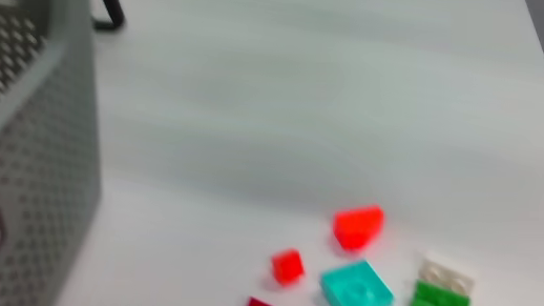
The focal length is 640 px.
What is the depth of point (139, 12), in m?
0.679
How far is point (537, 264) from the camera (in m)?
0.407
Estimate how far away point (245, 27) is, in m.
0.656
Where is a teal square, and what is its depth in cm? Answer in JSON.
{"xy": [357, 293], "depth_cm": 37.6}
